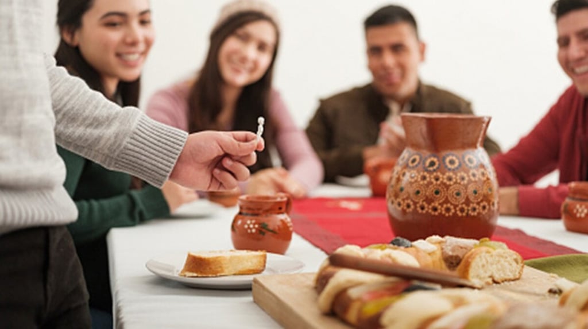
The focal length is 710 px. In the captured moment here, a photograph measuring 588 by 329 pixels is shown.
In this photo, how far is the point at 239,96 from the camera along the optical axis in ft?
9.52

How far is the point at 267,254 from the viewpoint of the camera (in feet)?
3.79

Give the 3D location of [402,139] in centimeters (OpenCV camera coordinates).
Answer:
(40, -9, 260)

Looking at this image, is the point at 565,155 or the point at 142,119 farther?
the point at 565,155

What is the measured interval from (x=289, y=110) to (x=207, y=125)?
41 centimetres

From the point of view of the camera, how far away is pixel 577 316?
61cm

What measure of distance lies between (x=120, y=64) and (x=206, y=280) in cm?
121

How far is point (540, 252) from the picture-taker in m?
1.35

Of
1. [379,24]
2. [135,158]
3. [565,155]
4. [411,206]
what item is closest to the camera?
[135,158]

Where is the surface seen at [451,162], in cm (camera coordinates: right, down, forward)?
(29, 0, 130)

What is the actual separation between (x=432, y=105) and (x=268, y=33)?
89cm

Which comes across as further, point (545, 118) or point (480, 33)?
point (480, 33)

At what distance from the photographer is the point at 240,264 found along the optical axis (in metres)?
1.04

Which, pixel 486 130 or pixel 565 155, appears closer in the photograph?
pixel 486 130

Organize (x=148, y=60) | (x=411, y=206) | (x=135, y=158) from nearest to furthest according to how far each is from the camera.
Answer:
(x=135, y=158) → (x=411, y=206) → (x=148, y=60)

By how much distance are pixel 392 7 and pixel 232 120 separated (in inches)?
39.2

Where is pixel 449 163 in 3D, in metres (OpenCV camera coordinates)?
(0.29, 0.00, 1.30)

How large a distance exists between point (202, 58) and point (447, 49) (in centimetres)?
157

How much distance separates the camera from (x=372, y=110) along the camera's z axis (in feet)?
11.1

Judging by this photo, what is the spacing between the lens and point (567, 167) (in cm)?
226

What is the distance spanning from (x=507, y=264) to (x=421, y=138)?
390mm

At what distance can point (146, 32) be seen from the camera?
6.98 ft

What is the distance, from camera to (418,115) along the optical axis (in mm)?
1303
